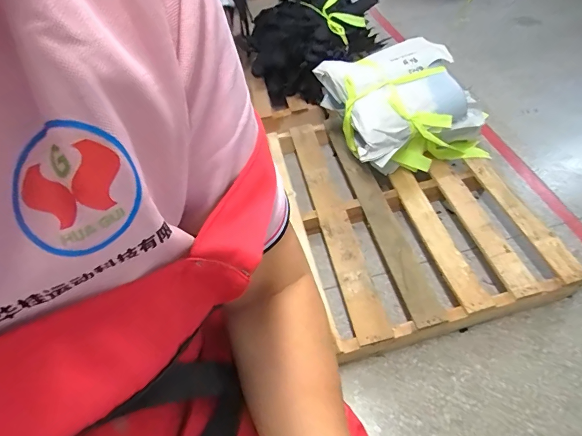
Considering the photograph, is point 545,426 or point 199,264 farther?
point 545,426

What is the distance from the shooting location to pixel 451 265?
1.079 metres

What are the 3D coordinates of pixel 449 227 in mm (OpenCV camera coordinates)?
(564, 34, 1296)

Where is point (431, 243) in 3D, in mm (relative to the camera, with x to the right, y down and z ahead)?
(448, 81, 1164)

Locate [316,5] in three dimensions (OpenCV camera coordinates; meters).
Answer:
(0.125, -0.973, 1.744)

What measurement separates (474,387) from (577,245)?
0.597 m

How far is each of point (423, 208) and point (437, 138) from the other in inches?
9.21

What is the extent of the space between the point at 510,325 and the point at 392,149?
2.071 ft

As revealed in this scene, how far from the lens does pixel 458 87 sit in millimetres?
1252

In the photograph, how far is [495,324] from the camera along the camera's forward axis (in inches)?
40.58

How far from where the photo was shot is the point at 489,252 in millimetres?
1077

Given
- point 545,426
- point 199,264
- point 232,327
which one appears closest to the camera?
point 199,264

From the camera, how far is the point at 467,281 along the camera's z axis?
1.027m

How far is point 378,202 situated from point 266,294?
3.376 feet

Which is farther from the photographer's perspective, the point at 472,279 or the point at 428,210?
the point at 428,210

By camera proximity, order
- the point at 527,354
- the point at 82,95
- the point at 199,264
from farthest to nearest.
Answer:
1. the point at 527,354
2. the point at 199,264
3. the point at 82,95

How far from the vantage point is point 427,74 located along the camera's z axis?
1235mm

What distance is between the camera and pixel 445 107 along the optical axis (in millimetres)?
1320

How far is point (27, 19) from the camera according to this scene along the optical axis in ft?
0.393

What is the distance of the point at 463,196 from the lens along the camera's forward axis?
3.994 ft

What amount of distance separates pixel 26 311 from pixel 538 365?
3.824 feet

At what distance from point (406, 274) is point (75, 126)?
3.342ft
